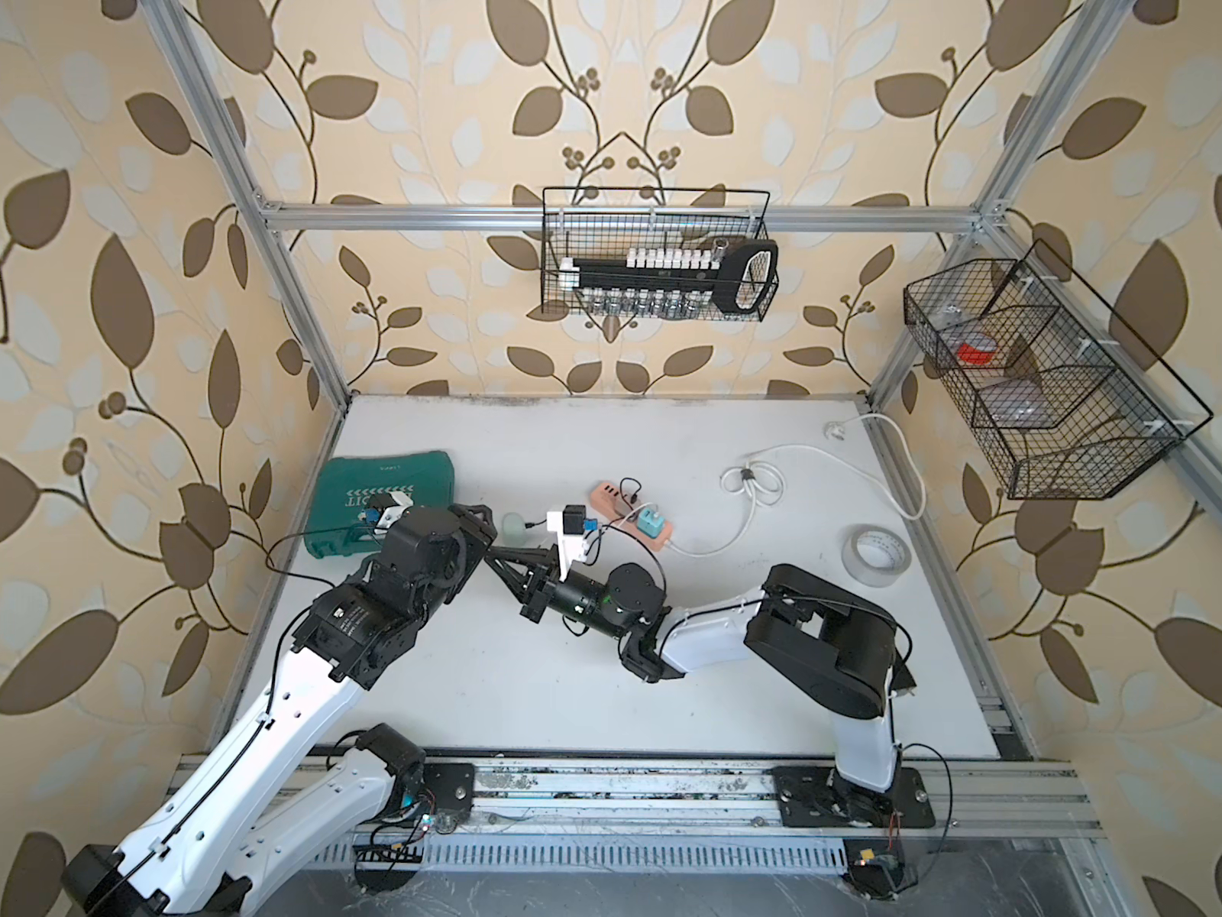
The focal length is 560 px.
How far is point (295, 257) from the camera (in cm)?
101.7
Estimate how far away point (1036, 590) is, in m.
0.842
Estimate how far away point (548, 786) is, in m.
0.763
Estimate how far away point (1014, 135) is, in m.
0.844
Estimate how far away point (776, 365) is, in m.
1.189
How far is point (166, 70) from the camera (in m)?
0.763
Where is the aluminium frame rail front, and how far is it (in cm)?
(531, 812), 74.1 cm
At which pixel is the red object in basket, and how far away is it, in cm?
(975, 350), 81.3 cm
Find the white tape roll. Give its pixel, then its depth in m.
(876, 556), 0.974 m
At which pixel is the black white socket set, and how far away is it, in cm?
(735, 275), 84.8 cm
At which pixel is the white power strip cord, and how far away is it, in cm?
(753, 483), 103.4 cm
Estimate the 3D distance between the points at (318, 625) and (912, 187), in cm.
105.7
